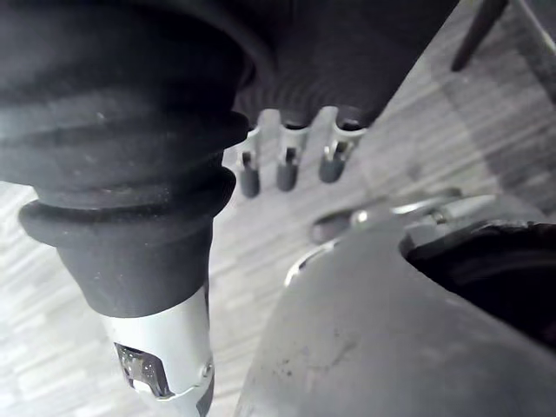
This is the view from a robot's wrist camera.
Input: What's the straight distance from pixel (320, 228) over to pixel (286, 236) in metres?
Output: 0.07 meters
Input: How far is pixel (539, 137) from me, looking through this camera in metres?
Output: 0.44 meters
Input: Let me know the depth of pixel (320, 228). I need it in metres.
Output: 0.54 meters
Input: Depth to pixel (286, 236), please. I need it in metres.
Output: 0.56 meters
